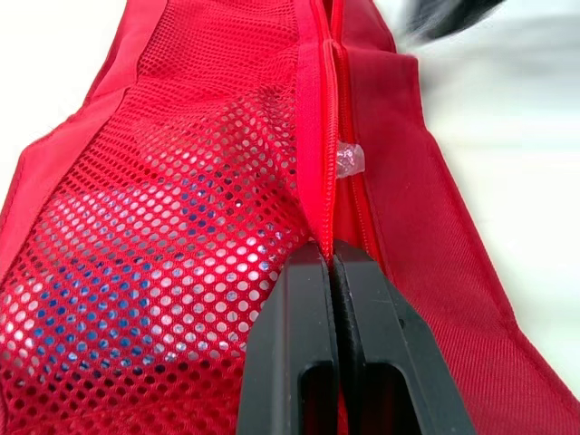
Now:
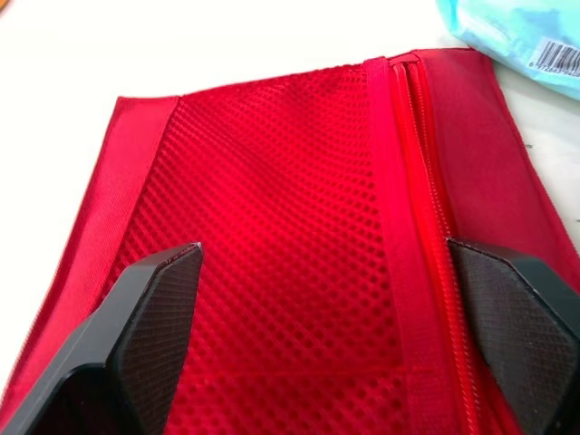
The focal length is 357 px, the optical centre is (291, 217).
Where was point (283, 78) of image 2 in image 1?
out of view
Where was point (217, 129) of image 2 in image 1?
out of view
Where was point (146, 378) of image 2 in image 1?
on the gripper
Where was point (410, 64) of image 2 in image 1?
out of view
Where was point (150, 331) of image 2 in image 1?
on the gripper
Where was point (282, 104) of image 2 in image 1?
out of view
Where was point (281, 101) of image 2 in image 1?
out of view
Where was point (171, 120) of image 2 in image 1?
out of view
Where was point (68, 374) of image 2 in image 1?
on the gripper
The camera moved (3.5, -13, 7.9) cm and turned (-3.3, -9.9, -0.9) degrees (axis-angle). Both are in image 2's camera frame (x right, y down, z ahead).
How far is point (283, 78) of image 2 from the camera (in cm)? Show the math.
In image 1: out of view, so can't triangulate
Depth by eye: about 15.7 cm
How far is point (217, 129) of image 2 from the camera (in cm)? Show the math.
In image 1: out of view, so can't triangulate
Depth by eye: about 15.4 cm
